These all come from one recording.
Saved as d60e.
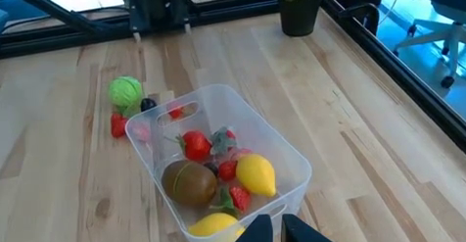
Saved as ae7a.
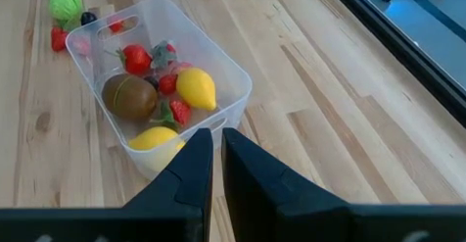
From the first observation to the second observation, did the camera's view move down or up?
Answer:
Down.
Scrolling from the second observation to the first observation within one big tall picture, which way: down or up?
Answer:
Up.
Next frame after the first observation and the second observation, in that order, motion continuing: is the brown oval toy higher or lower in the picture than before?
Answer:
Higher.
